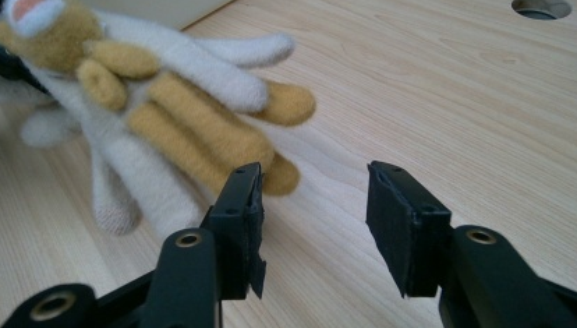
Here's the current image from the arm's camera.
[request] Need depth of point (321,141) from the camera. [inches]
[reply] 9.2in
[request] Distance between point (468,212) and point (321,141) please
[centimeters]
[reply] 11.0cm
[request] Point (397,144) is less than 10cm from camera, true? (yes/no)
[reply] no
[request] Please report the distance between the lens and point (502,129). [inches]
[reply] 8.7in
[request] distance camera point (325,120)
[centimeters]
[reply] 24.6cm
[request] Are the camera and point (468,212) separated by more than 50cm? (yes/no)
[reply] no
